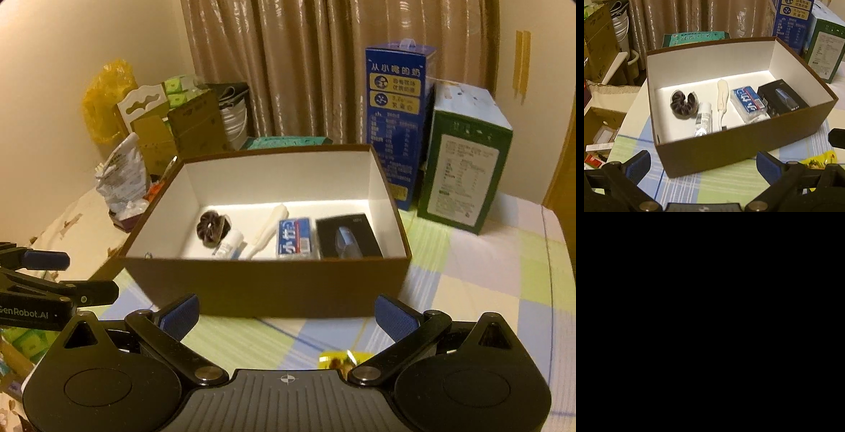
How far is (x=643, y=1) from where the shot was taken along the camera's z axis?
4.065ft

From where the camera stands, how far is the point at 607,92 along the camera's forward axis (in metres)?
0.821

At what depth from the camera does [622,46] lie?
1.290 metres

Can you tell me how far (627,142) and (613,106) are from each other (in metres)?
0.510

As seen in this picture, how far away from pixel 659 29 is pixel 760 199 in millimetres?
1595

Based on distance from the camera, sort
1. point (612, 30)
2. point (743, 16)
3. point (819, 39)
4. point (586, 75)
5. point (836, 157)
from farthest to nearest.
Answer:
point (743, 16), point (612, 30), point (586, 75), point (819, 39), point (836, 157)

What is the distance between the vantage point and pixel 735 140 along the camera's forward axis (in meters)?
0.265

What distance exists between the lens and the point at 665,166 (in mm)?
263

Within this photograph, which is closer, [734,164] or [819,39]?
[734,164]

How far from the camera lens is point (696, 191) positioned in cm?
29.2

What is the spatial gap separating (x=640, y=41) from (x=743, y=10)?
886 millimetres

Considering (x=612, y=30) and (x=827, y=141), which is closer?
(x=827, y=141)

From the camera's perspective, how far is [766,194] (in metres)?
0.068

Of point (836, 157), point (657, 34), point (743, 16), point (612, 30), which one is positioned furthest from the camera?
point (657, 34)

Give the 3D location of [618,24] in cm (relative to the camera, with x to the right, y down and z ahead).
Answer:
(-68.1, -59.2, 111.7)

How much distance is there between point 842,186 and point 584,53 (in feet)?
3.572

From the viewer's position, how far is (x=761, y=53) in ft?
1.548

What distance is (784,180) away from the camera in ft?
0.259

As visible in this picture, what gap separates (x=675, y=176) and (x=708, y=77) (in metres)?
0.267

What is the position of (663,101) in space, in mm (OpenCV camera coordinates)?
(-119, -10, 426)

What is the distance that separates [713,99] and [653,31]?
4.140 ft

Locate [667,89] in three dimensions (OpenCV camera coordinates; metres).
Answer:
(-0.117, -0.040, 0.452)

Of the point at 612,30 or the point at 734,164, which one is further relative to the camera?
the point at 612,30
